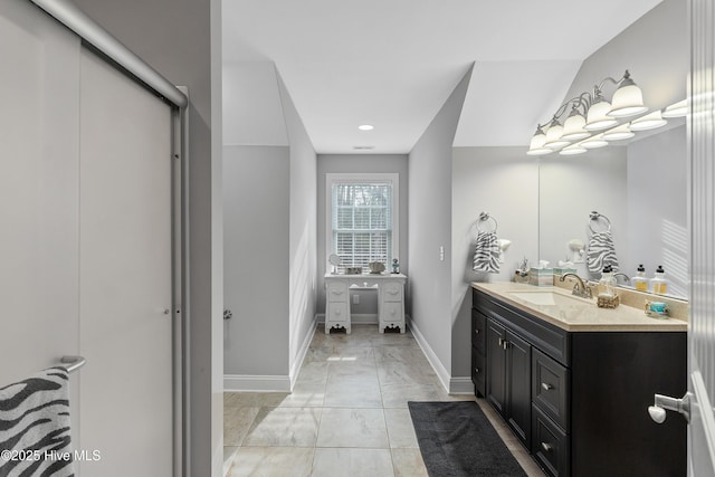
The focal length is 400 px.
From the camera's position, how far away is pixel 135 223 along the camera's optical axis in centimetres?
117

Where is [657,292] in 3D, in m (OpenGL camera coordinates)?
(1.59, -0.28, -2.12)

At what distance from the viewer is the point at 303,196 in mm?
4234

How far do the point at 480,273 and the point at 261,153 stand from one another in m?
2.04

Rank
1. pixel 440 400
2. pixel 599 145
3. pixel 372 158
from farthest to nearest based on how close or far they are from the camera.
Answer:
1. pixel 372 158
2. pixel 440 400
3. pixel 599 145

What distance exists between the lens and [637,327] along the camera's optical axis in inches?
70.8

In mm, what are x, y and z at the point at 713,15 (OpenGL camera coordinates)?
(605, 380, -678)

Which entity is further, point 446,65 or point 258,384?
point 258,384

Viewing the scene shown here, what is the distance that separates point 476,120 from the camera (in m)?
3.02

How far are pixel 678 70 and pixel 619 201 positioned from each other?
764 millimetres

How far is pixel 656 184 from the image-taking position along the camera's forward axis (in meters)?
2.12

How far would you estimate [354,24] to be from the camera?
2.17 m

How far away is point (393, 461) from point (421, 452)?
192mm

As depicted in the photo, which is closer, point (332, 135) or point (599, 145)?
point (599, 145)

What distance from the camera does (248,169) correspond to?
3271 mm

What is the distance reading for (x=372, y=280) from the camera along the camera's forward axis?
5426mm

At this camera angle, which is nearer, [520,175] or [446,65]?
[446,65]

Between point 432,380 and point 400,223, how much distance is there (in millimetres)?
2727

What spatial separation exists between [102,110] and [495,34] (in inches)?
82.2

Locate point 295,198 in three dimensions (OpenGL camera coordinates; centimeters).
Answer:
(-56, 37, -363)

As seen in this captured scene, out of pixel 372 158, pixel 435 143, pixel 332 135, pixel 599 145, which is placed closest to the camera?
pixel 599 145

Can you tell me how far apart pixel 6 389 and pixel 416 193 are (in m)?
4.65

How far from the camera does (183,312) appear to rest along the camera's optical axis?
144cm
